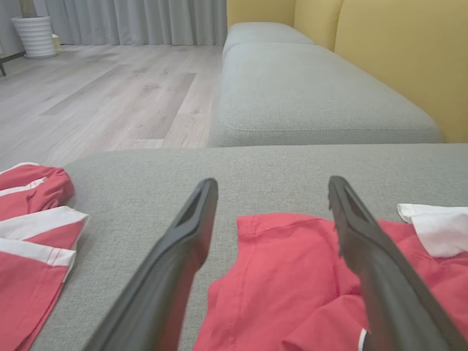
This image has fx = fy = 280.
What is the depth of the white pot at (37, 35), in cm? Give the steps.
Actual size ≈ 28.0 cm
Edge pixels: (21, 39), (51, 33)
Size in pixels = sqrt((51 - 21)^2 + (39 - 33)^2) = 31 px
Distance = focal length * actual size / size in pixels = 280 * 28.0 / 31 = 252.9 cm
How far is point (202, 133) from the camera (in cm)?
134.4
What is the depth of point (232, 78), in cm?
90.1
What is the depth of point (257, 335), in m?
0.18
